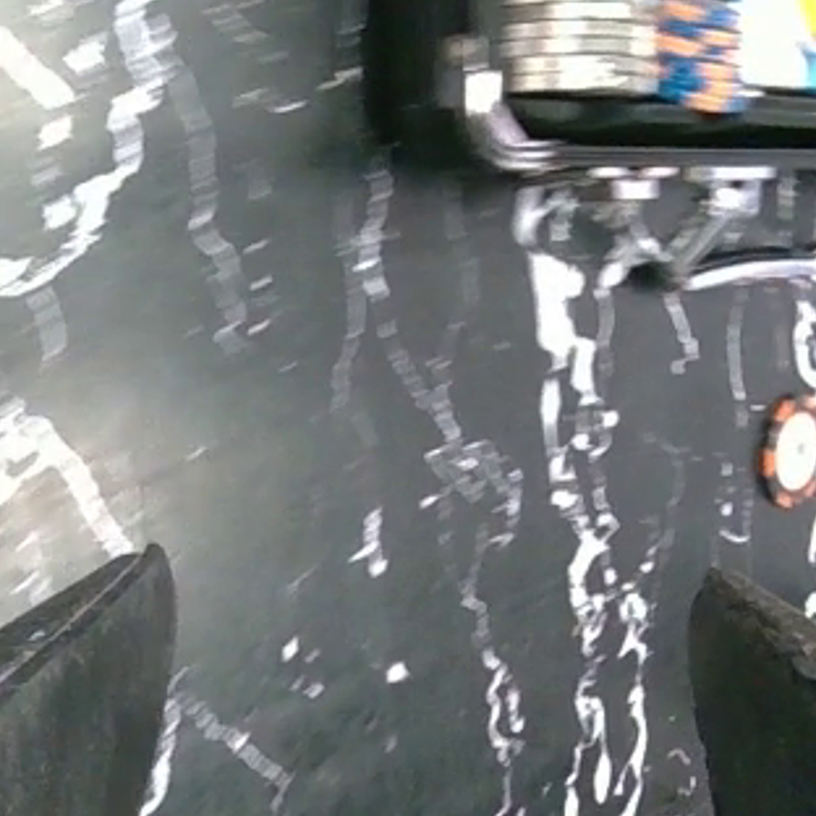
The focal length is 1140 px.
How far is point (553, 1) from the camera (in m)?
0.230
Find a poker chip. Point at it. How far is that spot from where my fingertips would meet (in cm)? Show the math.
Where the fingertips would meet: pixel (421, 580), depth ≈ 14.9 cm
Poker chip: pixel (796, 445), depth ≈ 39.7 cm
Forward = object depth - fingertip depth = 39.7 - 14.9 = 24.8 cm
Right of the fingertips ≈ 12.7 cm
Down from the fingertips ≈ -1.7 cm
Distance = sqrt(forward^2 + right^2 + down^2) = sqrt(24.8^2 + 12.7^2 + (-1.7)^2) = 27.9 cm
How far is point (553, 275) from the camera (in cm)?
30.0
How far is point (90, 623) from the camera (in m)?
0.117
